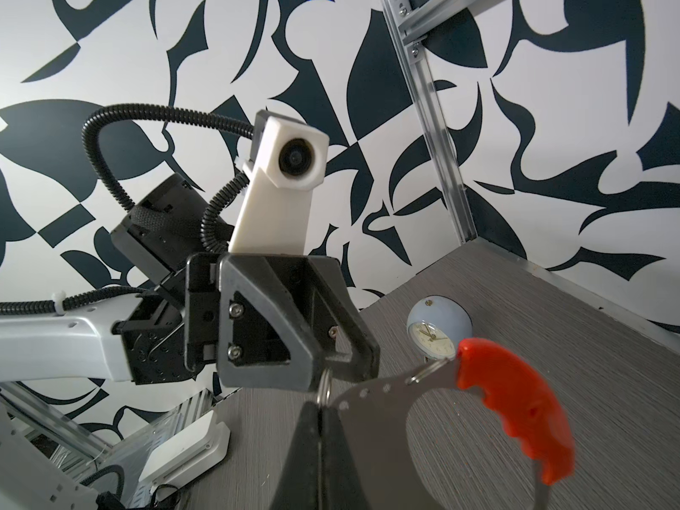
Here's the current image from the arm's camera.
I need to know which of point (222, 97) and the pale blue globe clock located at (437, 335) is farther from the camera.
Point (222, 97).

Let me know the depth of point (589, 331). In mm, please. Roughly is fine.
390 mm.

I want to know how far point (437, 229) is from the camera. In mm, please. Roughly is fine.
695 mm.

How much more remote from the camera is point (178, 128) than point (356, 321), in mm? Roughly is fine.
362 mm.

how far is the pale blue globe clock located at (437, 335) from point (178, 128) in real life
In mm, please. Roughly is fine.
532 mm.

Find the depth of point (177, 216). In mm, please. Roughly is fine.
206 mm.

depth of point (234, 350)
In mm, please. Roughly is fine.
148 mm.

